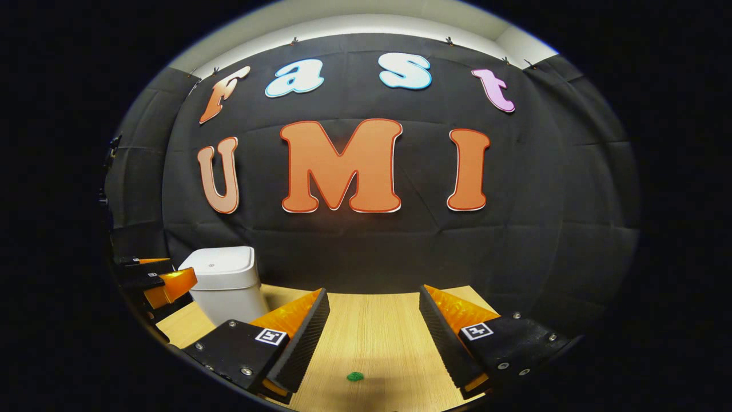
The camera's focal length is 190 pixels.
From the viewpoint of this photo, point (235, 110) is 45 cm away.
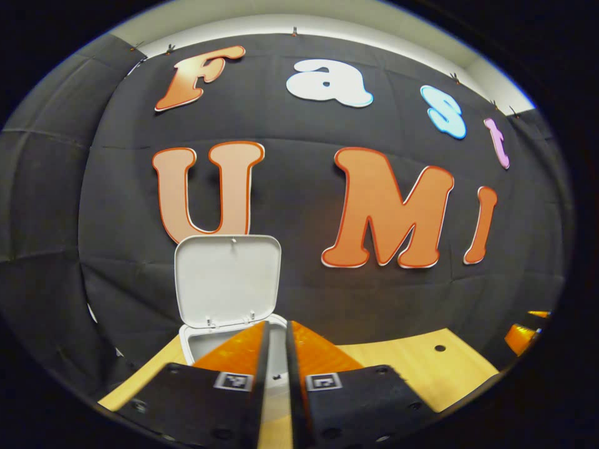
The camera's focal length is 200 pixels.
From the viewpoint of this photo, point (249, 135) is 41 cm away.
